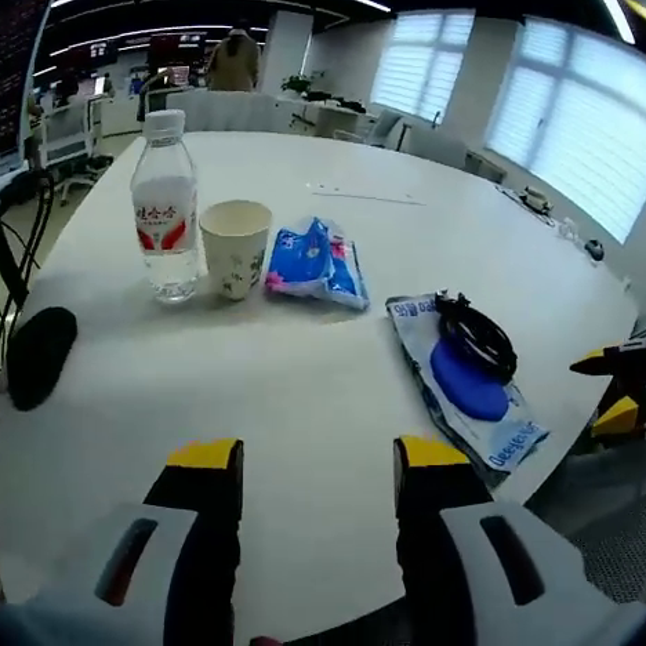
<question>Looking at the paper cup, how wide is it?</question>
<answer>0.052 metres.</answer>
<question>Tell me which of the flat plastic packet and the crinkled blue tissue pack is more distant from the lens.</question>
<answer>The crinkled blue tissue pack.</answer>
<question>Based on this photo, what's the distance between the paper cup near (236,247) and the crinkled blue tissue pack near (307,261)?</question>
<answer>0.121 metres.</answer>
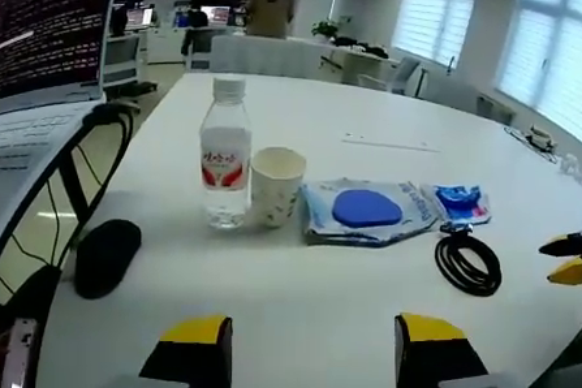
<question>Tell me which of the small blue packet and the paper cup is more distant from the lens.</question>
<answer>The small blue packet.</answer>
<question>Based on this photo, what's the distance between the white table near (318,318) and the paper cup near (275,185)?</question>
<answer>0.142 metres.</answer>
